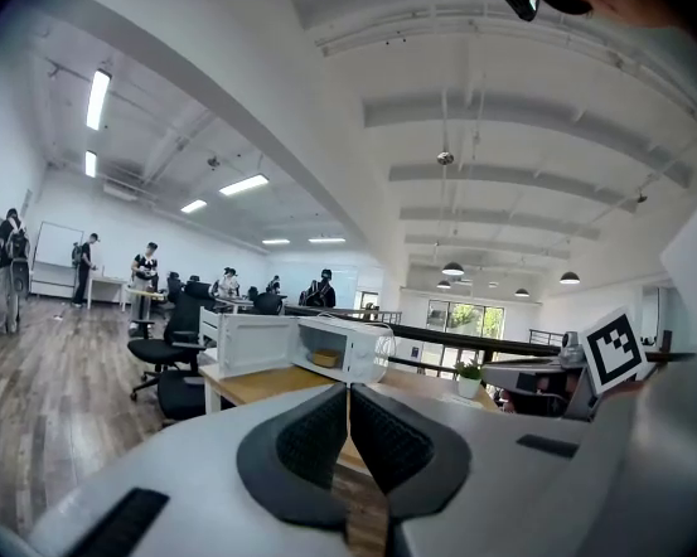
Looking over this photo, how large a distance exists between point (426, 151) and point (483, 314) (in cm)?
491.1

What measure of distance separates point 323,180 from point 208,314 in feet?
5.305

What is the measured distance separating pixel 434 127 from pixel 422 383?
3.269m

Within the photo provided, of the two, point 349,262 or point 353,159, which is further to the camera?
point 349,262

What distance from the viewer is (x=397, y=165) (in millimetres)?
3403

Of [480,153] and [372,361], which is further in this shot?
[480,153]

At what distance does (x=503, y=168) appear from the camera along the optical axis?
266.1 centimetres

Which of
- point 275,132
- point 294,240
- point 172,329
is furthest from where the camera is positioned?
point 294,240

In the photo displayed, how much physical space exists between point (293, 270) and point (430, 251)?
4.634m

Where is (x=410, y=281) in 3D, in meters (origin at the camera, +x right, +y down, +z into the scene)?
(2.134, 0.098, 6.424)

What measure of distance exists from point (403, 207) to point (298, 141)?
3.985 meters

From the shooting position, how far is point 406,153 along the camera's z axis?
9.909 feet

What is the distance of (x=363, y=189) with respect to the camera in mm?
2665

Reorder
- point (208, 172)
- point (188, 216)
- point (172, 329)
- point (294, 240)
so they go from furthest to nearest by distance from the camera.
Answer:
point (294, 240)
point (188, 216)
point (208, 172)
point (172, 329)

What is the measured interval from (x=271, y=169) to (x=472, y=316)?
669.6 cm

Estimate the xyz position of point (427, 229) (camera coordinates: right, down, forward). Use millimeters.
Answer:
(2339, -1454, 5360)

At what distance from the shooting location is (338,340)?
106.4 cm

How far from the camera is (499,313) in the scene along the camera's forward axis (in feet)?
16.298

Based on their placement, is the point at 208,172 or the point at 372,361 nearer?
the point at 372,361

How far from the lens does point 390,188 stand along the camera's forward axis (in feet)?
13.161

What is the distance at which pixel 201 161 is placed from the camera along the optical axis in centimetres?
320.5

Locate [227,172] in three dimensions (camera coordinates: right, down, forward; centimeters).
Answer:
(-274.8, -248.1, 366.8)

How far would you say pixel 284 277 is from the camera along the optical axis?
20.689ft
